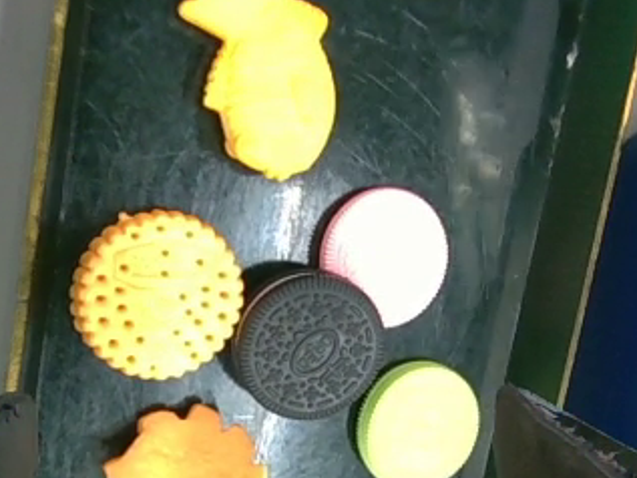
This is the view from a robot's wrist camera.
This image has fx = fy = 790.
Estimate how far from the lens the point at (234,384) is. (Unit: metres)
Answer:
Approx. 0.242 metres
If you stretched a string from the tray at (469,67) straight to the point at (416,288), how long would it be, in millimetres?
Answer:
Approx. 74 millimetres
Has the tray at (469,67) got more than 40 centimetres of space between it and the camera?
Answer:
No
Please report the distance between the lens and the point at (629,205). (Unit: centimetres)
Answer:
Approx. 28.8 centimetres
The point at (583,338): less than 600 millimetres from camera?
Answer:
Yes
